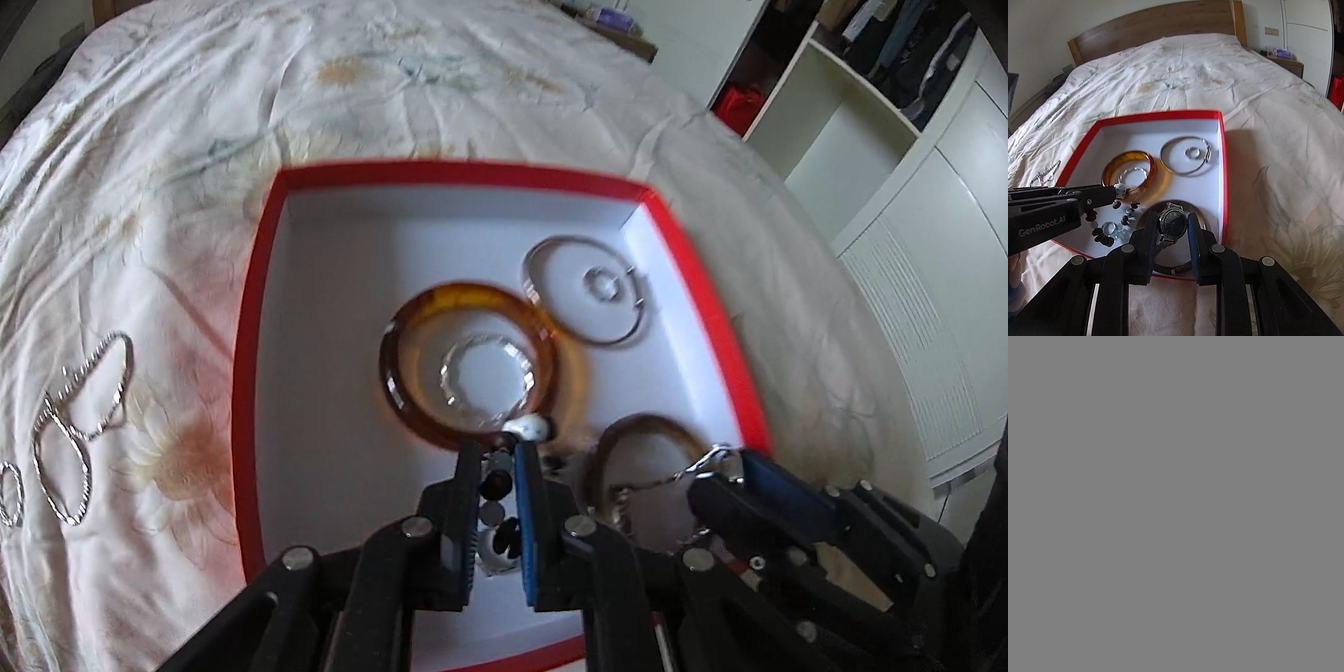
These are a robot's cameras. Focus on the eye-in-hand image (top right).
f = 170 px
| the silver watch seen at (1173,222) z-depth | 0.111 meters |
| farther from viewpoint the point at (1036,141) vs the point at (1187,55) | the point at (1187,55) |
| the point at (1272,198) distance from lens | 0.152 meters |
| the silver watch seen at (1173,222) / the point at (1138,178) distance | 0.109 meters |
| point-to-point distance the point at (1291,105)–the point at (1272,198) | 0.219 meters |
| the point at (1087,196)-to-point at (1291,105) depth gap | 0.124 meters |
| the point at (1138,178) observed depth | 0.207 meters |
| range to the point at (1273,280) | 0.049 meters |
